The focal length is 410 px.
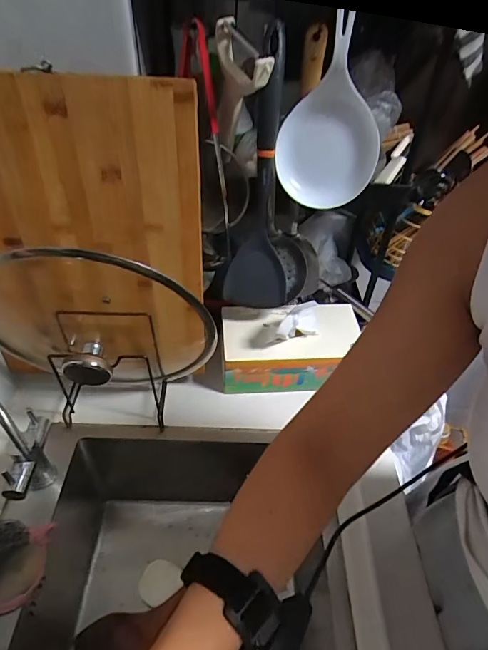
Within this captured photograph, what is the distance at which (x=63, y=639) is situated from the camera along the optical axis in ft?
1.991

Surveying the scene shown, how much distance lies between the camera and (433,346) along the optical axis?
30.9 centimetres

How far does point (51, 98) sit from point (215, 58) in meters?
0.246

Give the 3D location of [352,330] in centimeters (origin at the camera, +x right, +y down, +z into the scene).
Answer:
(19.7, 1.0, 74.7)

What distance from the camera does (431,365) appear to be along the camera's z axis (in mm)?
314

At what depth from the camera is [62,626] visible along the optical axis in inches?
24.14

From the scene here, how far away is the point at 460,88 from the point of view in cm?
64.3

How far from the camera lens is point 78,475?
737mm

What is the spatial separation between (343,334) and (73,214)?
1.580 feet

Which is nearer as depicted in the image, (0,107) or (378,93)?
(0,107)

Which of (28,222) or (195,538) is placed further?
(195,538)

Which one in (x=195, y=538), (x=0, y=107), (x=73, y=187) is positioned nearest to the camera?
(x=0, y=107)

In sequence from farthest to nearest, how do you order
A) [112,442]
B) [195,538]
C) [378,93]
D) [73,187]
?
[195,538]
[112,442]
[378,93]
[73,187]

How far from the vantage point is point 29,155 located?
0.447 meters

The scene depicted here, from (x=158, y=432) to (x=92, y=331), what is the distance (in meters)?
0.185

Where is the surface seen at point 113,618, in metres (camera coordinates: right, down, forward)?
(-0.198, 0.446, 0.626)

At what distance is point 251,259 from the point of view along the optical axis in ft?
2.099

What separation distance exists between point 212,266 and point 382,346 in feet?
1.237

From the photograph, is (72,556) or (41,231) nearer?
(41,231)

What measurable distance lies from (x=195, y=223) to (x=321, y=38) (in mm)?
243

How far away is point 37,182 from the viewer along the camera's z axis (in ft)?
1.530

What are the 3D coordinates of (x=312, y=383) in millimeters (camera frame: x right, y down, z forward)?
(114, 97, 687)

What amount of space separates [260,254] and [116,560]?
54.7 centimetres
